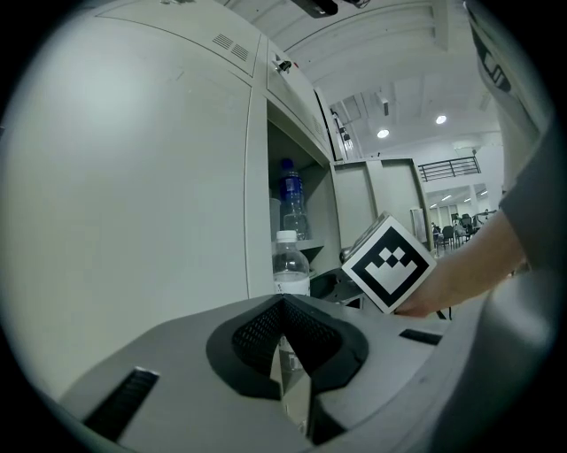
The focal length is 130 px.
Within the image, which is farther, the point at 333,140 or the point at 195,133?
the point at 333,140

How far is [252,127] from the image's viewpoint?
0.125 metres

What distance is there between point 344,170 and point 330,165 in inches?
1.60

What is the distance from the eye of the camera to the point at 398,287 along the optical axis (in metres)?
0.082

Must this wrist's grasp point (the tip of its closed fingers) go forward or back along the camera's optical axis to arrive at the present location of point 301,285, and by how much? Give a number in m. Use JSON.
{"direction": "forward", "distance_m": 0.064}

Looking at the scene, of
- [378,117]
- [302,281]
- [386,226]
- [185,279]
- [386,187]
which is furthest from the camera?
[378,117]

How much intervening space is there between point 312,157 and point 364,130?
5301 millimetres

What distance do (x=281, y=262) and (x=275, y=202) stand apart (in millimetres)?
108

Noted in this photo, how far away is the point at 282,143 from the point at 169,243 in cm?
32.5

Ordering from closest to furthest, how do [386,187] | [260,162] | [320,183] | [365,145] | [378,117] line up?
[260,162], [386,187], [320,183], [378,117], [365,145]

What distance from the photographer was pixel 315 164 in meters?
0.385

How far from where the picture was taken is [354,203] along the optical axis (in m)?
0.323

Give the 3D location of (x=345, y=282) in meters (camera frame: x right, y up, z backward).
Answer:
(0.076, -0.069, -0.149)

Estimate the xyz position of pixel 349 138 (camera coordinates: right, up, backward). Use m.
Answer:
(0.225, 0.306, -0.385)

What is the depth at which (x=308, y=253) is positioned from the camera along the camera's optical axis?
15.24 inches

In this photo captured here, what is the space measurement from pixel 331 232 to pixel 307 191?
0.478 feet

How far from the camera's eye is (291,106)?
0.700 feet

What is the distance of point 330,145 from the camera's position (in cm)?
38.0

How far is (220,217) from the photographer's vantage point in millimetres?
90

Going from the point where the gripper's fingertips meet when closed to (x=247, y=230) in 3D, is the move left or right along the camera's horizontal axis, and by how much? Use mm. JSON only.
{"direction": "left", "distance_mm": 38}

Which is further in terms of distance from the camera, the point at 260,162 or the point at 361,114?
the point at 361,114

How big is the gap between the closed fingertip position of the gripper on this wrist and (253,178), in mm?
106

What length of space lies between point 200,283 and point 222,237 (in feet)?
0.112

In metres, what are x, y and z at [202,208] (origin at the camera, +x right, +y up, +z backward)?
(-0.054, 0.012, -0.080)

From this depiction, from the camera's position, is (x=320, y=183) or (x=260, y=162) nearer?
(x=260, y=162)

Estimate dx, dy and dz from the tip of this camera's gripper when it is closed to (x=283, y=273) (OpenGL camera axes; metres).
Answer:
(-0.009, -0.012, -0.069)

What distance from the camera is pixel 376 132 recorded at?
3606mm
